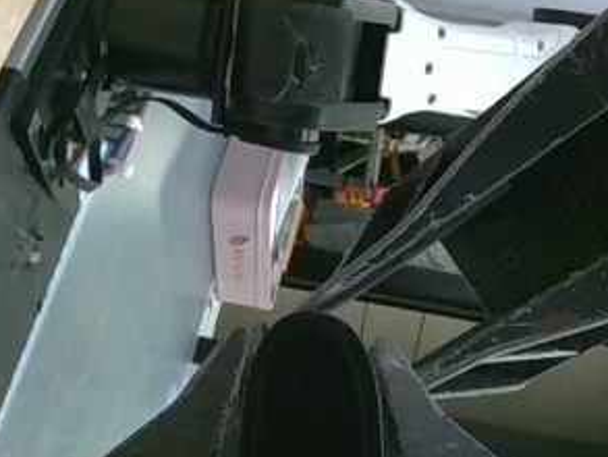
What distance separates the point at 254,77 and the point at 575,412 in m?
4.61

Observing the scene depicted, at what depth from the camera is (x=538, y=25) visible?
0.58 meters

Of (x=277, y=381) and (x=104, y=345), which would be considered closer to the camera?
(x=277, y=381)

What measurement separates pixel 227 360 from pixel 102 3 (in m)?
0.36

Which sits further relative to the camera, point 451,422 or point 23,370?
point 23,370

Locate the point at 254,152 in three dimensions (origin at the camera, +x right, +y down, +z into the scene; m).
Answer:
(-0.048, -0.073, 0.866)

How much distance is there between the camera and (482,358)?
9.12 inches

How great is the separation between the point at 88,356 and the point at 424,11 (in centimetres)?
47.2

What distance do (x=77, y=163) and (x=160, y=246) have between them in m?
0.24

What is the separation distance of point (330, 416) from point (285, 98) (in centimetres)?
34.1

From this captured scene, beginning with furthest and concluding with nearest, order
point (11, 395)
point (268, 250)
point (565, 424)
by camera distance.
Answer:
1. point (565, 424)
2. point (268, 250)
3. point (11, 395)

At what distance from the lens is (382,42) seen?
0.45 meters

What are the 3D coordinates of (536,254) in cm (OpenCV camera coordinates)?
(6.9, 0.8, 26.8)

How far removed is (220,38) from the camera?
44.6 centimetres

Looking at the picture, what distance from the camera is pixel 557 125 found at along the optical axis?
0.778 ft

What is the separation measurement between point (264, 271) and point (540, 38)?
0.42m

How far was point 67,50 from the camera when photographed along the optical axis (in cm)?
43.1

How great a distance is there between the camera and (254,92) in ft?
1.42

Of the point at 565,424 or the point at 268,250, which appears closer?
the point at 268,250

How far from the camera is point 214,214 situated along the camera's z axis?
33.42 inches

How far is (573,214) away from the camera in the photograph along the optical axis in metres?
0.26

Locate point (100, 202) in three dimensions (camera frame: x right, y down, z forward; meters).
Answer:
(-0.123, -0.016, 0.541)

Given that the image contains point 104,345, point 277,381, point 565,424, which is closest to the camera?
point 277,381
